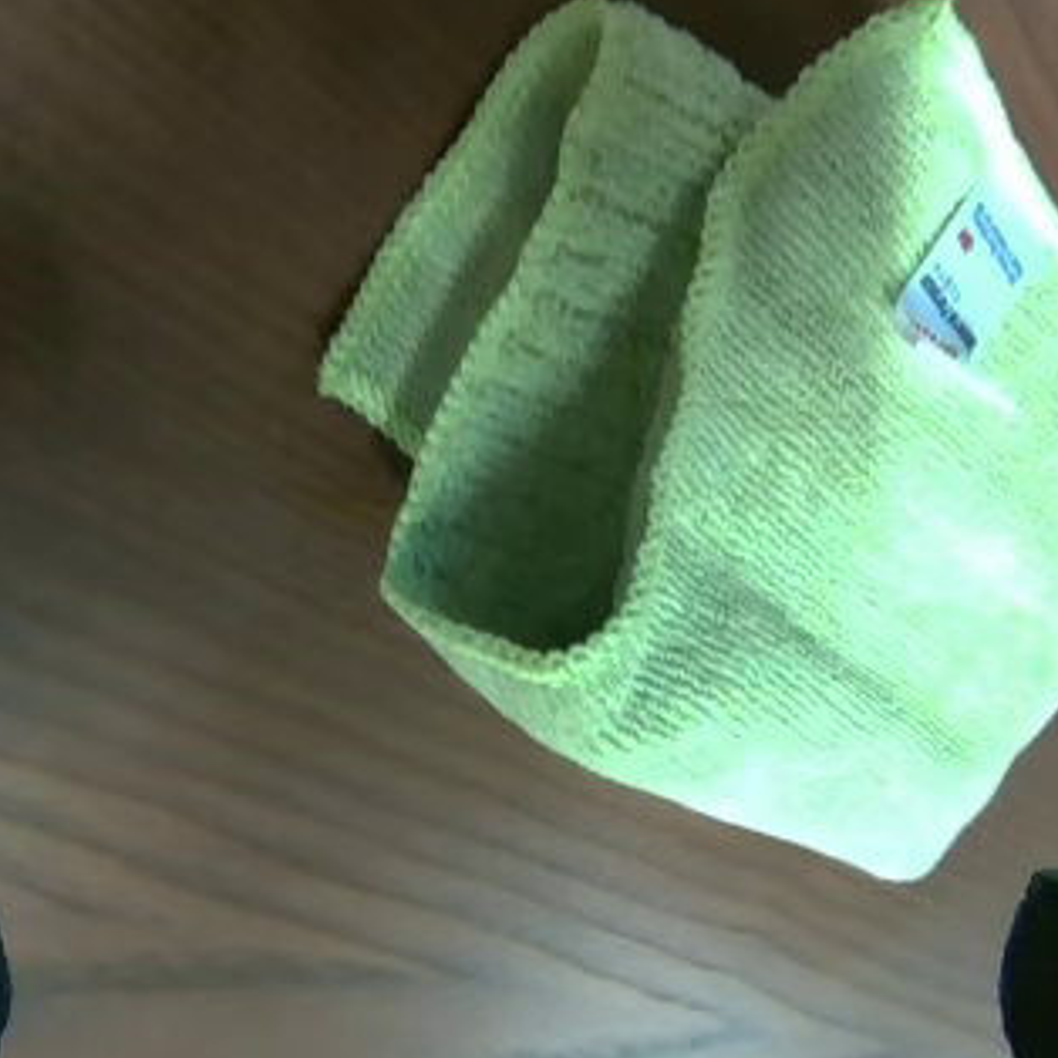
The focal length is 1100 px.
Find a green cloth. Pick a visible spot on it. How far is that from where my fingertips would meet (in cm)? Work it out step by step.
Where the fingertips would meet: pixel (472, 928), depth ≈ 9.5 cm
Green cloth: pixel (780, 540), depth ≈ 16.5 cm
Ahead = object depth - fingertip depth = 16.5 - 9.5 = 7.0 cm
Right of the fingertips ≈ 4.6 cm
Down from the fingertips ≈ -3.4 cm
Straight-line distance = √(ahead² + right² + down²) = √(7.0² + 4.6² + (-3.4)²) = 9.0 cm
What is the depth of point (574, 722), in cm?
14.6
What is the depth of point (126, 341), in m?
0.15
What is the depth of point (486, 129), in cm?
15.8
